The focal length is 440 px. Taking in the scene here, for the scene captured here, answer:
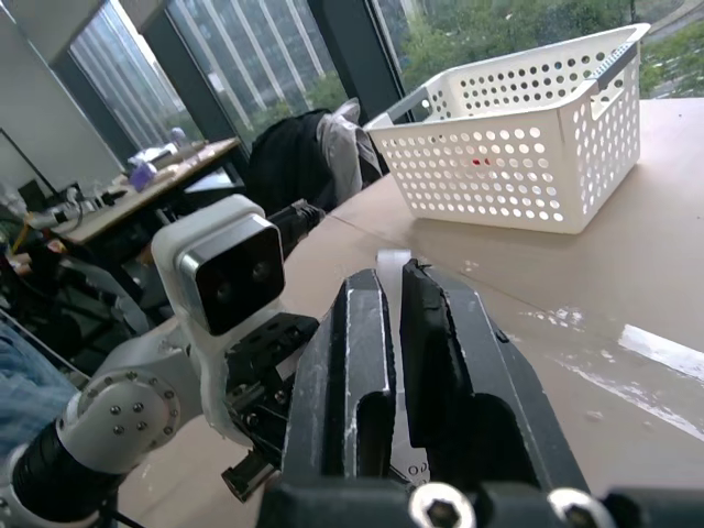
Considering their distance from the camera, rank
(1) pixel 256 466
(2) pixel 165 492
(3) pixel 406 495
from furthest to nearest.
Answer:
(2) pixel 165 492 → (1) pixel 256 466 → (3) pixel 406 495

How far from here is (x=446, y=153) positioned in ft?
1.390

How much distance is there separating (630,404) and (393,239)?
1.042ft

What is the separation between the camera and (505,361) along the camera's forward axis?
2.62 inches

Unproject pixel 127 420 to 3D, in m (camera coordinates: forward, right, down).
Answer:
(0.234, -0.117, 0.083)

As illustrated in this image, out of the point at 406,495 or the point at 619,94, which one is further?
the point at 619,94

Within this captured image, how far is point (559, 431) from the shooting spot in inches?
2.38

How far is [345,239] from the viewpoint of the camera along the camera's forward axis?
0.580 m

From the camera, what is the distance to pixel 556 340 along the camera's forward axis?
0.998ft

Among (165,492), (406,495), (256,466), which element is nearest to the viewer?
(406,495)

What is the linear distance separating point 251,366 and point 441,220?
1.203ft

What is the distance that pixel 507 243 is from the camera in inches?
16.44

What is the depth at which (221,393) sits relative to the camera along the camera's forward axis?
0.196m

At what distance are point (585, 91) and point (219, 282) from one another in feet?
0.981

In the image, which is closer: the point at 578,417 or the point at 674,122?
the point at 578,417

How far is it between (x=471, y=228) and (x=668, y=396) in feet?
0.846

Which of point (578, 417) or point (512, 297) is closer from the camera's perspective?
point (578, 417)

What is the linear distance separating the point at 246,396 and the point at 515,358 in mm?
136

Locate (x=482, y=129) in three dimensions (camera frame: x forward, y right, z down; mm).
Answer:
(369, 116, -116)

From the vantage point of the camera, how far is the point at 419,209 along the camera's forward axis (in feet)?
1.705

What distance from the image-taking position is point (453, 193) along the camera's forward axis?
0.457 meters

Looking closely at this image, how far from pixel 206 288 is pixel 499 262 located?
304 mm

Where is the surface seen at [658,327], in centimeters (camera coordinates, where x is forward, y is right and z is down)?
(27.8, 20.0, 3.9)
